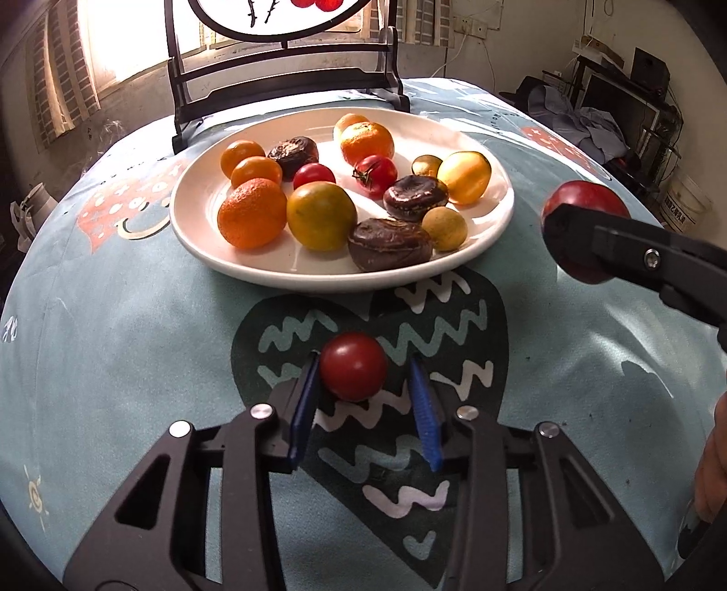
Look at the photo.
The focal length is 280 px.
i wonder if the small red tomato @ (352, 360) is wider than 5 centimeters
no

Roughly how far is the small red tomato @ (352, 360) from the dark wooden screen stand @ (382, 82) in the actual scene? Round it. Tell me briefly.
Roughly 47 centimeters.

Tell me: the dark wooden screen stand @ (382, 82) or the white oval plate @ (291, 276), which is nearer the camera? Answer in a sentence.
The white oval plate sits closer.

